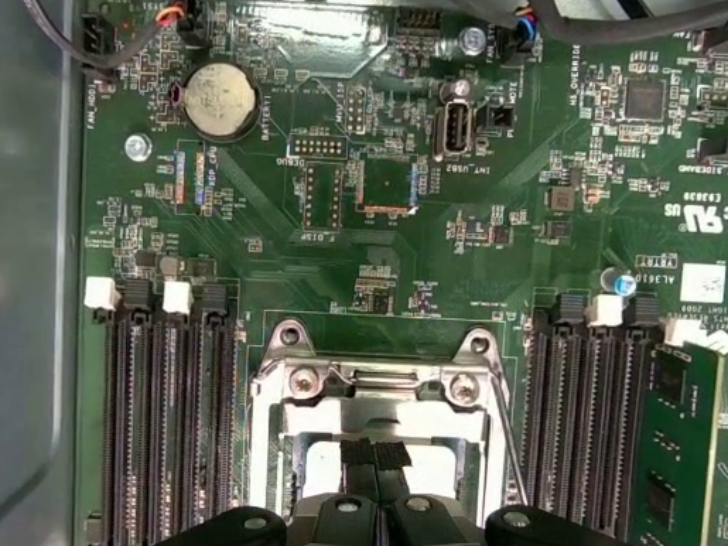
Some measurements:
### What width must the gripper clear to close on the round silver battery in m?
0.021

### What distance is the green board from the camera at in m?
0.164

